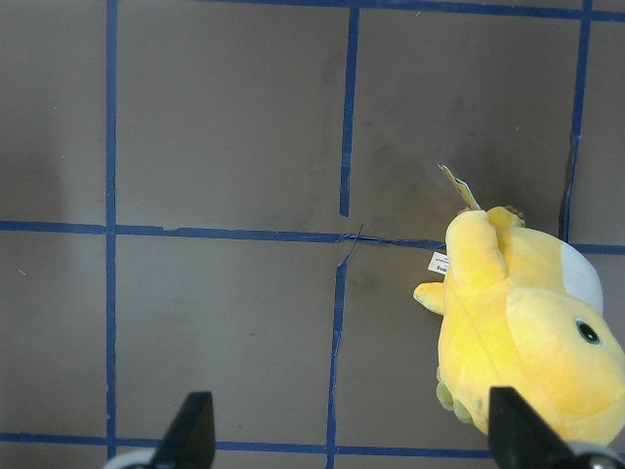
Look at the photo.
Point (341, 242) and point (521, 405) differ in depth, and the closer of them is point (521, 405).
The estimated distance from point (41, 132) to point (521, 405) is 49.8 centimeters.
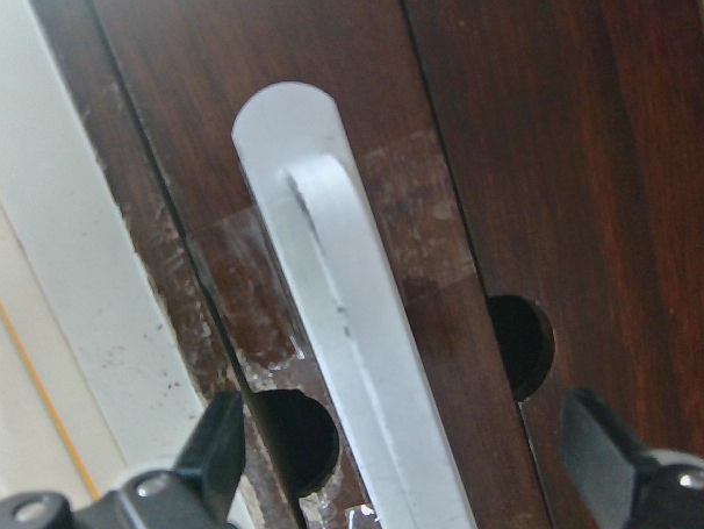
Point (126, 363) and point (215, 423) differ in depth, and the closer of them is point (215, 423).
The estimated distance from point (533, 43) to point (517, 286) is 7.4 centimeters.
